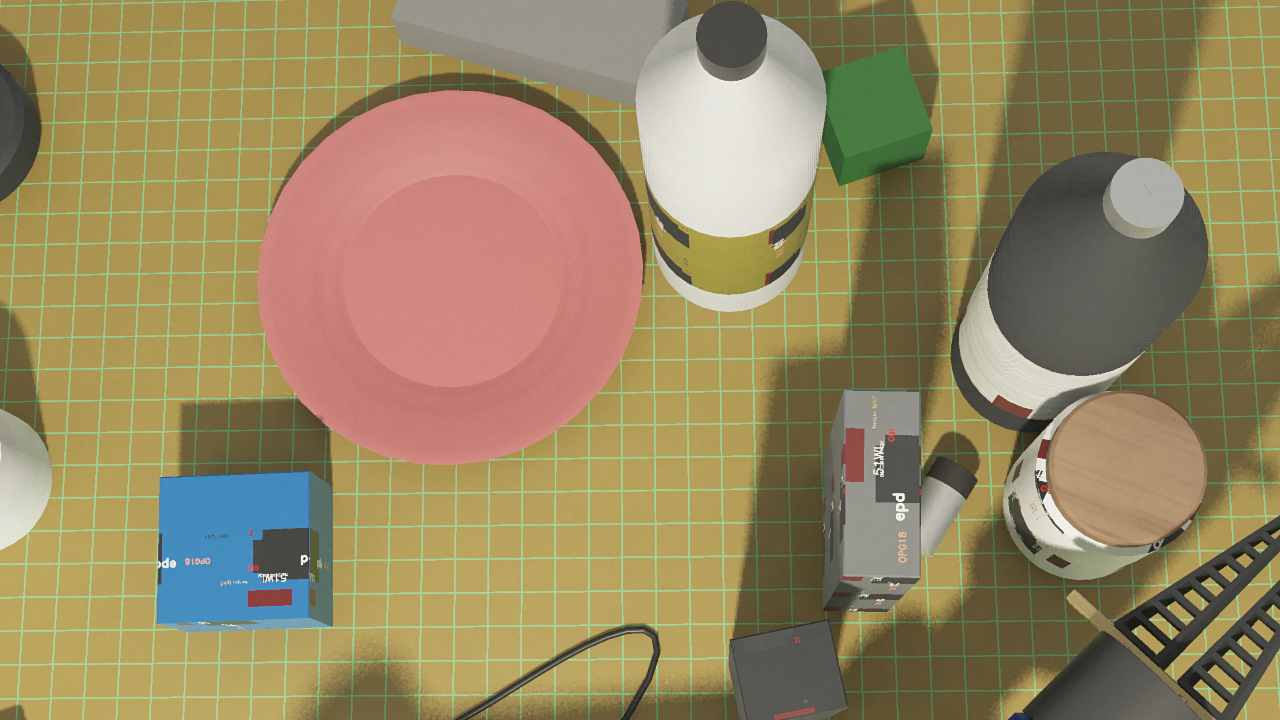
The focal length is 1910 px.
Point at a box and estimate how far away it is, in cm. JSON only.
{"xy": [872, 501], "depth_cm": 88.0}
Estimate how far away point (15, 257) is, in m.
1.121
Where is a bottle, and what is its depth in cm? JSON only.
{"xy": [730, 154], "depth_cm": 85.2}
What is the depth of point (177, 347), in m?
1.105
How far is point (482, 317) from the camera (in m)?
1.097
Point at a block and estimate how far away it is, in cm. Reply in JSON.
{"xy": [873, 117], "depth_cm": 106.3}
